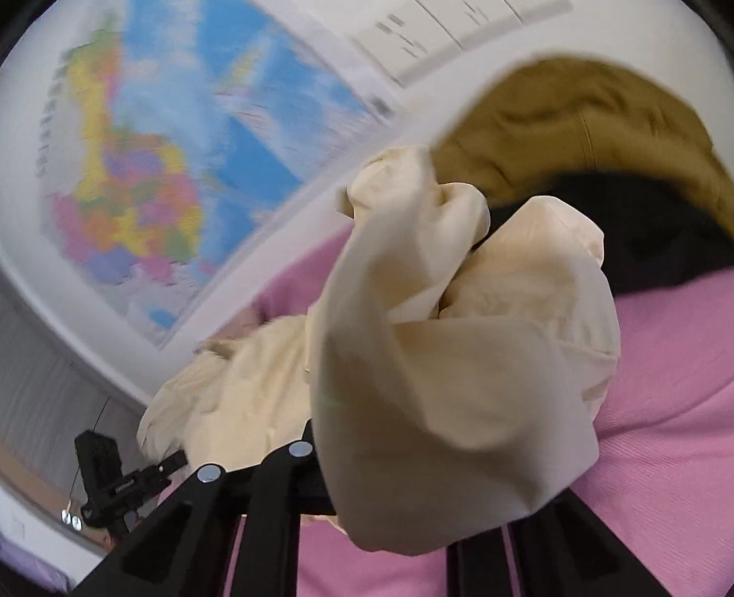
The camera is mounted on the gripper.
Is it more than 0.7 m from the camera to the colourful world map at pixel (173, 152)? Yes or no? no
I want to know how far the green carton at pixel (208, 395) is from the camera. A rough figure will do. I don't see a green carton.
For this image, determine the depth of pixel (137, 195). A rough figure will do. 0.41 m
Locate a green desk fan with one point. The camera can't see the green desk fan from here.
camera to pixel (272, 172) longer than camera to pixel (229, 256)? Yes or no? no
